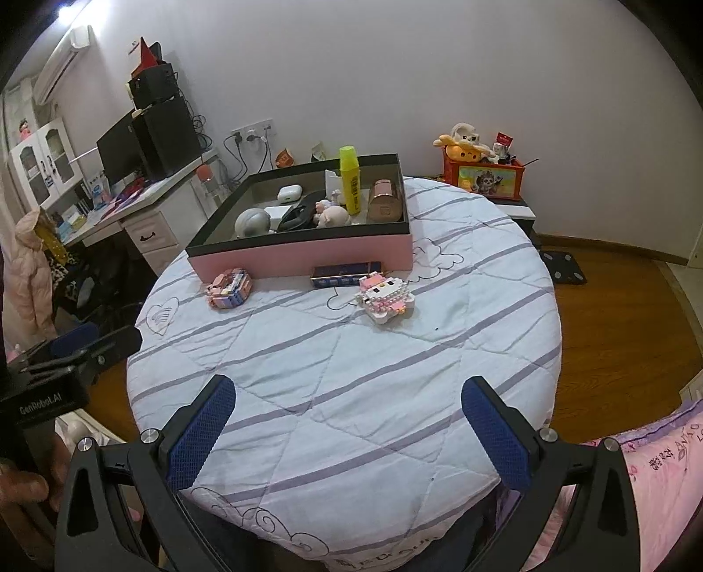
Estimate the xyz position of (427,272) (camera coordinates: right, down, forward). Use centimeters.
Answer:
(8.8, -3.2, 28.4)

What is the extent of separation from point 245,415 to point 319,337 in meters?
0.098

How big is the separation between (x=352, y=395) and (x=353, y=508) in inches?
3.49

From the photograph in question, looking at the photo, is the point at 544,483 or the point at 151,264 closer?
the point at 544,483

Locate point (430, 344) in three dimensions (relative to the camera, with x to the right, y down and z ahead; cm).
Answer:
(7.2, 3.6, 22.3)

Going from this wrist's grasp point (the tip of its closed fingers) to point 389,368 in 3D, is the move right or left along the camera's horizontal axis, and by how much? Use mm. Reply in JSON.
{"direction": "right", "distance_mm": 34}

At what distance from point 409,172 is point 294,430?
50.52 inches

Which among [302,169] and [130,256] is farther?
[130,256]

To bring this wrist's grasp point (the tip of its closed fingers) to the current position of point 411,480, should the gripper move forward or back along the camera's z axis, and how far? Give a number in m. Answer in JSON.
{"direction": "forward", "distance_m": 0.021}

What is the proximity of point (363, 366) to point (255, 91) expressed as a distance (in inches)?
53.27

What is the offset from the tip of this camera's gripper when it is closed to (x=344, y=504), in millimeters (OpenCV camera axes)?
(-2, 100, 17)

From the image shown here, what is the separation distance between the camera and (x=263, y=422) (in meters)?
0.197

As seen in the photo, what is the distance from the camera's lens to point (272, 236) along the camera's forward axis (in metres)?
0.282

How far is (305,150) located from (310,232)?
3.721 feet

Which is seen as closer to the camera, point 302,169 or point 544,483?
point 544,483

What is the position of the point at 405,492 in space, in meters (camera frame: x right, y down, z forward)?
(0.040, 0.127, 0.146)

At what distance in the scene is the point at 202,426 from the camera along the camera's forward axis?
0.077m

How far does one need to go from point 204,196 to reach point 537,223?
5.818 feet

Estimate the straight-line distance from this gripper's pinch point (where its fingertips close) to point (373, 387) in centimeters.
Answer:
8.4

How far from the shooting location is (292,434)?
0.616 feet

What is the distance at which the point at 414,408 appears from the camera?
0.186 m

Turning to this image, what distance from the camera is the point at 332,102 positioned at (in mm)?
980

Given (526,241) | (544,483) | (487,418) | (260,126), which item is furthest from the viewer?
(260,126)

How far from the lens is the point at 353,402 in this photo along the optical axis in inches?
7.82

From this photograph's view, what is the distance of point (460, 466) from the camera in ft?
0.491

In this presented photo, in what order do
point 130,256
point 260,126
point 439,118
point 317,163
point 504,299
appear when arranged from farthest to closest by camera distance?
point 130,256 > point 260,126 > point 439,118 > point 317,163 > point 504,299

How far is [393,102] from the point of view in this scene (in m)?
0.945
